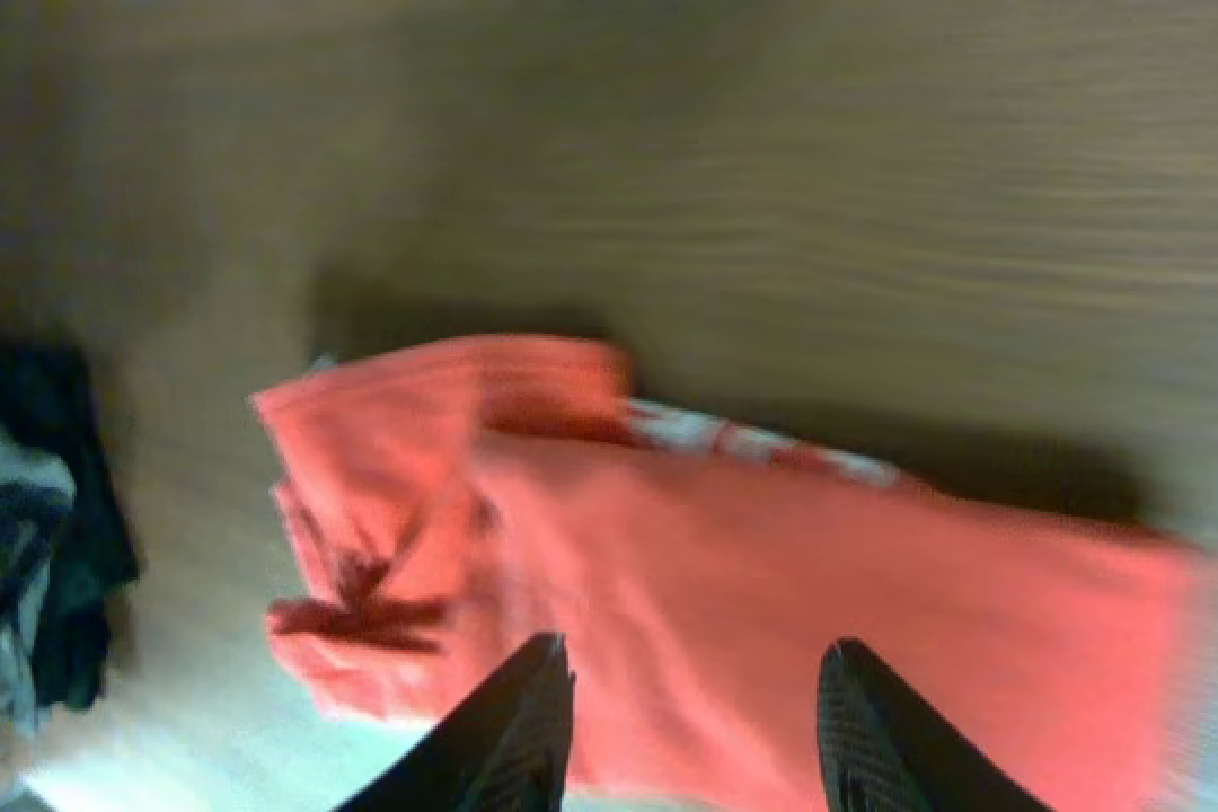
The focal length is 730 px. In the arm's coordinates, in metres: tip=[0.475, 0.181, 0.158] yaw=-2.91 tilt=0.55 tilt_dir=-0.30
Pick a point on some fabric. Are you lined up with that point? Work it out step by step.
Fabric: at (490, 517)
Spot straight below the gripper: (932, 441)
Gap right in the image ≈ -0.162 m
Gap up in the image ≈ -0.041 m
Image right, in the arm's axes = (cos(yaw), sin(yaw)) = (cos(-2.91), sin(-2.91)) = (-0.973, -0.230)
Image up, in the arm's axes = (-sin(yaw), cos(yaw)) = (0.230, -0.973)
Move = gap right × image right + gap up × image up = -0.162 × (-0.973, -0.230) + (-0.041) × (0.230, -0.973) = (0.148, 0.077) m
Goal = tip + move = (0.475, 0.181) + (0.148, 0.077) = (0.623, 0.258) m
Length of the move = √(0.148² + 0.077²) = 0.167 m
Lined up (within 0.02 m)? 0.167 ≥ 0.02, so no
